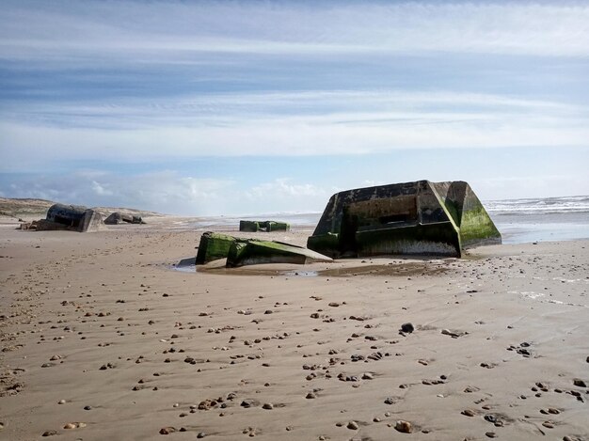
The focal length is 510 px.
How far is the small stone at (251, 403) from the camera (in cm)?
335.5
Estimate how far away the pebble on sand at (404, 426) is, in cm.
292.0
